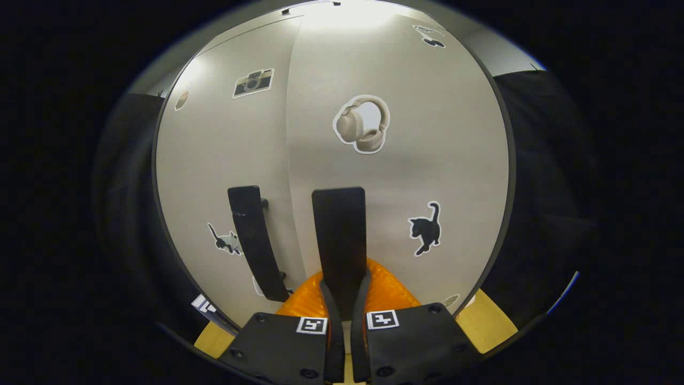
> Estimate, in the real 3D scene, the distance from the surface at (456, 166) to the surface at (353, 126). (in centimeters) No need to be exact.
10 cm.
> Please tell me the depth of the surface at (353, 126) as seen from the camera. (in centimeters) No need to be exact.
13 cm.
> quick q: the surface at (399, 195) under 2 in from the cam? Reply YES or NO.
NO.
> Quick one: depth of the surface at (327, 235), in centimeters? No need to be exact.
10 cm.
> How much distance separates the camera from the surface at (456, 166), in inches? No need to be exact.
5 in.
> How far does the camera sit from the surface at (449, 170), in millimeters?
135 mm.
